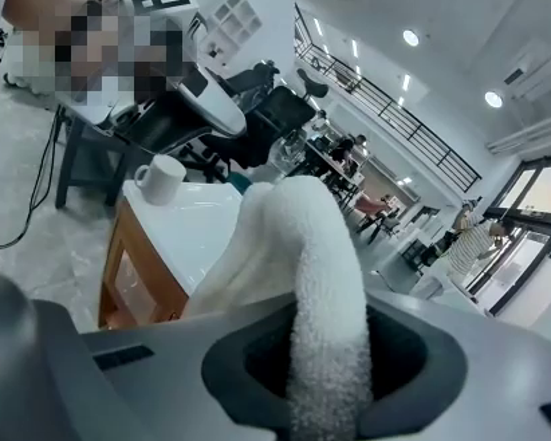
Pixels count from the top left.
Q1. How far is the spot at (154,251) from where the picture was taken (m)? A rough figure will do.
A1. 0.5 metres.

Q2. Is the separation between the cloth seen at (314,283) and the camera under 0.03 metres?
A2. No.

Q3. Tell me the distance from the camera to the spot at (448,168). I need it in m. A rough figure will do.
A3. 4.3 metres.

